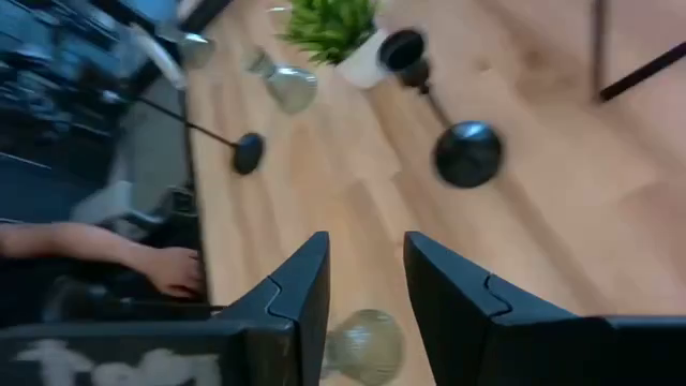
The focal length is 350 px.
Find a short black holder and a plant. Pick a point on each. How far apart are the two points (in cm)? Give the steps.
Short black holder: pixel (467, 151), depth ≈ 32.7 cm
Plant: pixel (329, 28), depth ≈ 33.8 cm
Gap in the image plane ≈ 17.8 cm
Depth gap = 33.8 - 32.7 = 1.1 cm
Total distance = sqrt(gap in the image plane^2 + depth gap^2) = sqrt(17.8^2 + 1.1^2) = 17.8 cm
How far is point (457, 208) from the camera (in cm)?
32.2
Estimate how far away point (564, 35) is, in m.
0.32
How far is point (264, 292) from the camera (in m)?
0.07
